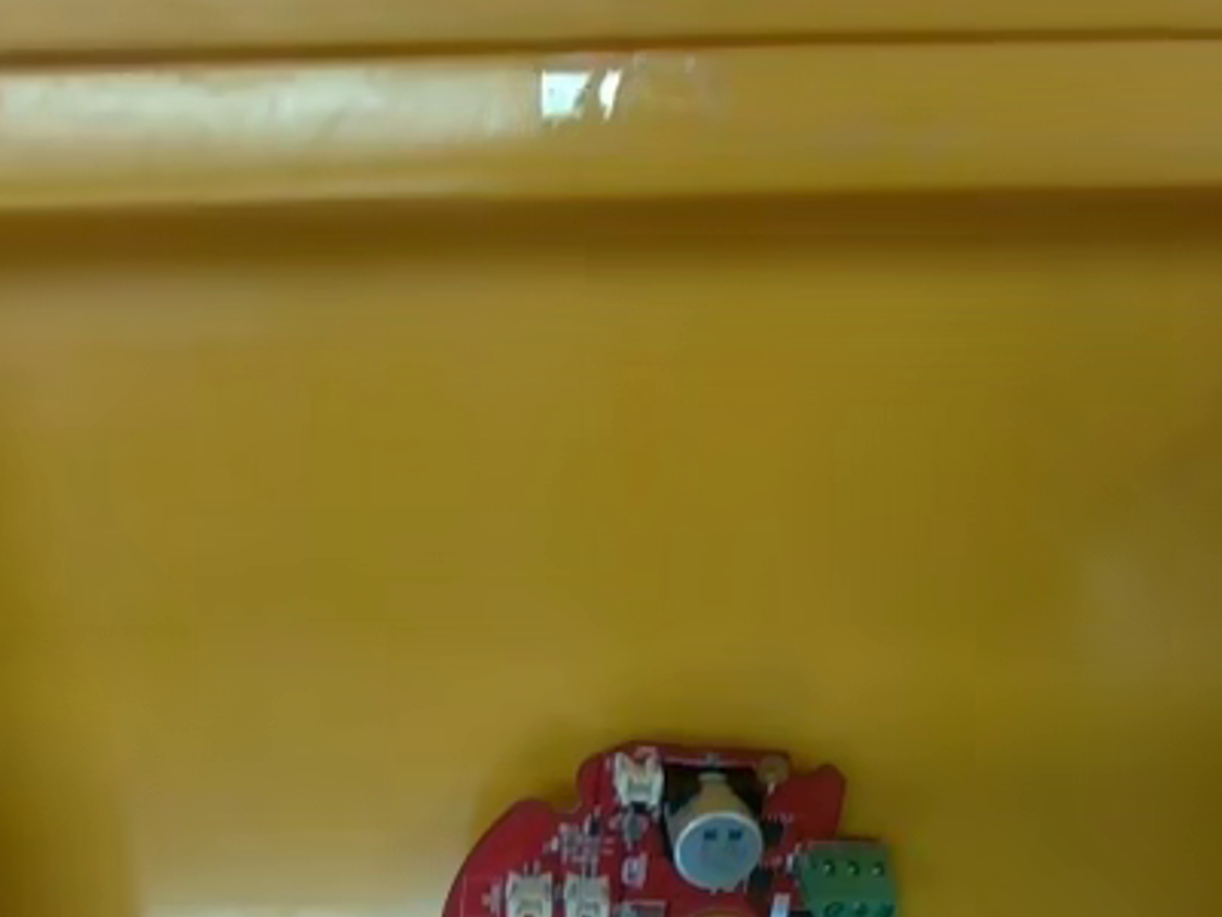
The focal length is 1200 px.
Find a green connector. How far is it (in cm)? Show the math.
Position in the image: (845, 885)
Endpoints: (799, 885), (894, 885)
Size in the image = 894 − 799 = 95 px
True size ≈ 1.8 cm
Depth = focal length × true size ÷ size in the image = 1200 × 1.8 ÷ 95 = 22.7 cm
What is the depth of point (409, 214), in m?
0.198
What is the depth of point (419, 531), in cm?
21.7
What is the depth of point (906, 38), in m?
0.131
